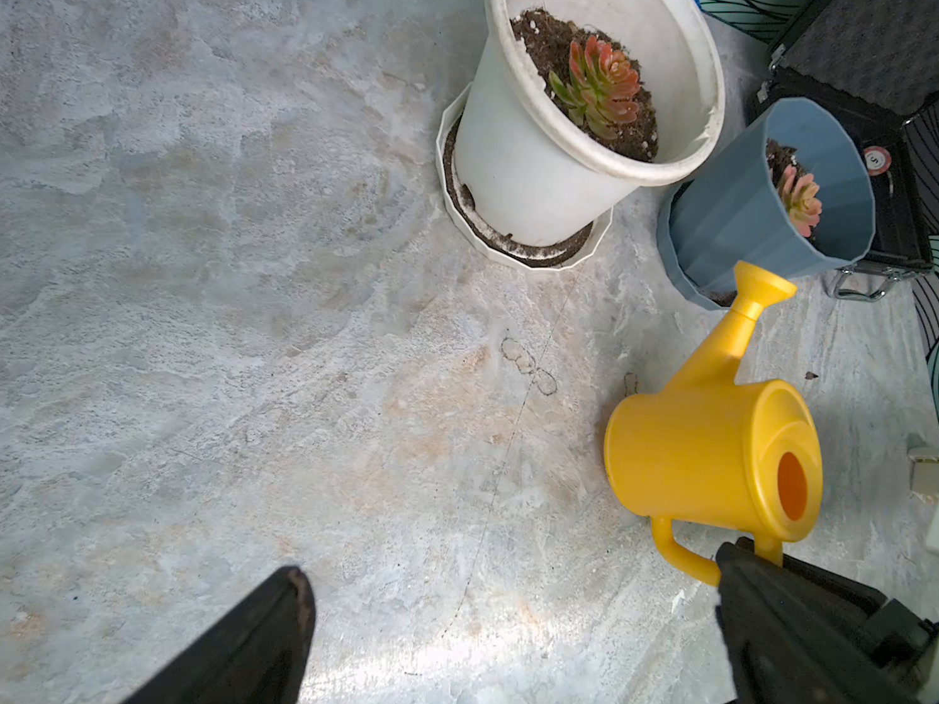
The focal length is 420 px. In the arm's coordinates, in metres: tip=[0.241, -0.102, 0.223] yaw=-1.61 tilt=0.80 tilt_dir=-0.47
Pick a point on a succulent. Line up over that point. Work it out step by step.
Succulent: at (605, 80)
Going straight down, the gripper lands at: (392, 496)
Offset right in the picture ~ 0.105 m
Offset up in the picture ~ 0.248 m
Picture right, in the arm's axes = (cos(yaw), sin(yaw)) = (cos(-1.61), sin(-1.61)) = (-0.039, -0.999)
Picture up, in the arm's axes = (-sin(yaw), cos(yaw)) = (0.999, -0.039)
Move = offset right * picture right + offset up * picture up = 0.105 * (-0.039, -0.999) + 0.248 * (0.999, -0.039) = (0.244, -0.115) m
Target = tip + move = (0.241, -0.102) + (0.244, -0.115) = (0.485, -0.217) m
Length of the move = sqrt(0.244**2 + (-0.115)**2) = 0.270 m
Lined up already (within 0.02 m)? 0.270 >= 0.02, so no
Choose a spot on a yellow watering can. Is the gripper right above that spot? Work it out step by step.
Yellow watering can: at (710, 447)
Going straight down, the gripper lands at: (392, 496)
Offset right in the picture ~ 0.174 m
Offset up in the picture ~ 0.029 m
Picture right, in the arm's axes = (cos(yaw), sin(yaw)) = (cos(-1.61), sin(-1.61)) = (-0.039, -0.999)
Picture up, in the arm's axes = (-sin(yaw), cos(yaw)) = (0.999, -0.039)
Move = offset right * picture right + offset up * picture up = 0.174 * (-0.039, -0.999) + 0.029 * (0.999, -0.039) = (0.022, -0.175) m
Target = tip + move = (0.241, -0.102) + (0.022, -0.175) = (0.263, -0.277) m
Length of the move = sqrt(0.022**2 + (-0.175)**2) = 0.176 m
Lined up (within 0.02 m)? 0.176 >= 0.02, so no
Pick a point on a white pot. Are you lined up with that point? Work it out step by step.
White pot: at (542, 177)
Going straight down, the gripper lands at: (392, 496)
Offset right in the picture ~ 0.068 m
Offset up in the picture ~ 0.185 m
Picture right, in the arm's axes = (cos(yaw), sin(yaw)) = (cos(-1.61), sin(-1.61)) = (-0.039, -0.999)
Picture up, in the arm's axes = (-sin(yaw), cos(yaw)) = (0.999, -0.039)
Move = offset right * picture right + offset up * picture up = 0.068 * (-0.039, -0.999) + 0.185 * (0.999, -0.039) = (0.182, -0.075) m
Target = tip + move = (0.241, -0.102) + (0.182, -0.075) = (0.423, -0.177) m
Length of the move = sqrt(0.182**2 + (-0.075)**2) = 0.197 m
Lined up (within 0.02 m)? 0.197 >= 0.02, so no
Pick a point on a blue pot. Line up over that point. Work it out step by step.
Blue pot: at (727, 222)
Going straight down, the gripper lands at: (392, 496)
Offset right in the picture ~ 0.252 m
Offset up in the picture ~ 0.203 m
Picture right, in the arm's axes = (cos(yaw), sin(yaw)) = (cos(-1.61), sin(-1.61)) = (-0.039, -0.999)
Picture up, in the arm's axes = (-sin(yaw), cos(yaw)) = (0.999, -0.039)
Move = offset right * picture right + offset up * picture up = 0.252 * (-0.039, -0.999) + 0.203 * (0.999, -0.039) = (0.193, -0.260) m
Target = tip + move = (0.241, -0.102) + (0.193, -0.260) = (0.434, -0.362) m
Length of the move = sqrt(0.193**2 + (-0.260)**2) = 0.324 m
Lined up already (within 0.02 m)? 0.324 >= 0.02, so no
